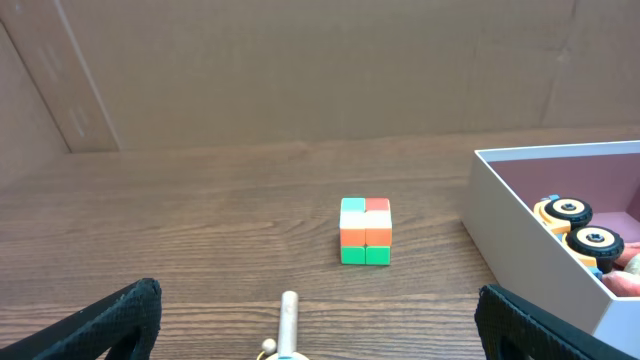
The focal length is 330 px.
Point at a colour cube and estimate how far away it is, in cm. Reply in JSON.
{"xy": [365, 213], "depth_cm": 32.0}
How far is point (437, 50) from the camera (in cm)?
52.3
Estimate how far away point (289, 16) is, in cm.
50.1
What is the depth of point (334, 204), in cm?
42.7
